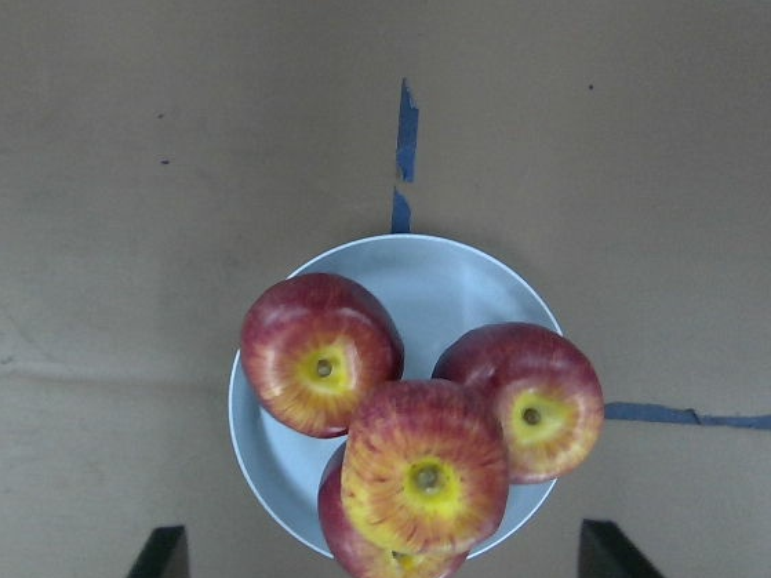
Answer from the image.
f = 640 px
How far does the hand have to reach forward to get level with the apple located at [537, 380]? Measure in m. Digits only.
0.125
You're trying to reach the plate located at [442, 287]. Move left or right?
right
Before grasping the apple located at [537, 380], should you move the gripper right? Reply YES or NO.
YES
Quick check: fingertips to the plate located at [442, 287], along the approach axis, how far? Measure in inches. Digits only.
7.4
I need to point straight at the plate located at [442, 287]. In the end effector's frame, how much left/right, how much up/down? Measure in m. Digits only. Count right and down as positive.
0.046, -0.052
